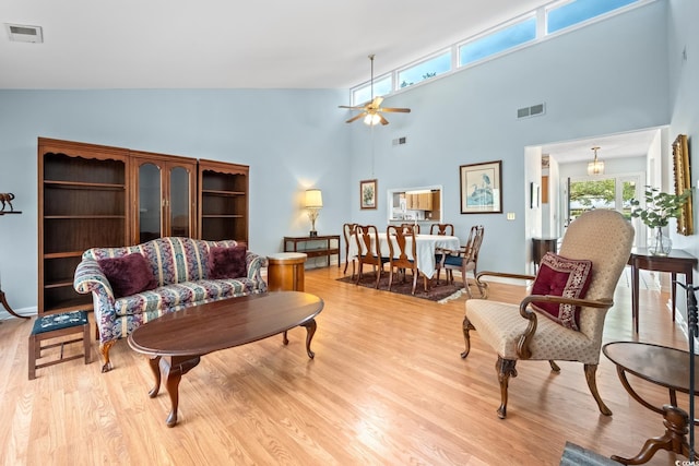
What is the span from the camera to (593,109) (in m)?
4.29

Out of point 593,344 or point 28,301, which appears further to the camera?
point 28,301

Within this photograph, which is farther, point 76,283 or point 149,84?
point 149,84

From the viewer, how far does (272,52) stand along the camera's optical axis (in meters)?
4.24

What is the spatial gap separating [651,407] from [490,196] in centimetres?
425

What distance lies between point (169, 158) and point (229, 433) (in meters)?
3.56

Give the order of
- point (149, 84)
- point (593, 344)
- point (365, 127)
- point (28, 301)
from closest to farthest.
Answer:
1. point (593, 344)
2. point (28, 301)
3. point (149, 84)
4. point (365, 127)

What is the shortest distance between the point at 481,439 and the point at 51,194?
4.66 metres

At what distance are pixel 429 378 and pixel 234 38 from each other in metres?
4.03

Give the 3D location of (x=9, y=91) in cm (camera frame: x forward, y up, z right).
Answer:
(335, 155, -371)

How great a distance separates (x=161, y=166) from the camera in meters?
3.92

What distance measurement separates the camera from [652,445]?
1.31m

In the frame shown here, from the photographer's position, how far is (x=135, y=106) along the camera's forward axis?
426 cm

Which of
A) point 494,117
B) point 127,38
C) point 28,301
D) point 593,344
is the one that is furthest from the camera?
point 494,117

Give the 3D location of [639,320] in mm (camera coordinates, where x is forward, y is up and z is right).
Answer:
(3217, -915, 3037)

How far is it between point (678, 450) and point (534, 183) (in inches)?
187

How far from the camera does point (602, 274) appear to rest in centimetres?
181

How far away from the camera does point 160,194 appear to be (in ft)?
13.0

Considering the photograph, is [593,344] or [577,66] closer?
[593,344]

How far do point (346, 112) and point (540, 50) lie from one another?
3963 millimetres

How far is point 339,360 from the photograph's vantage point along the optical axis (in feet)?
7.98

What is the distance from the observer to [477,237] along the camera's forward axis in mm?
4336

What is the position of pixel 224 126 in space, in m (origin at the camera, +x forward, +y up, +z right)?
(5.25, 1.83, -2.14)
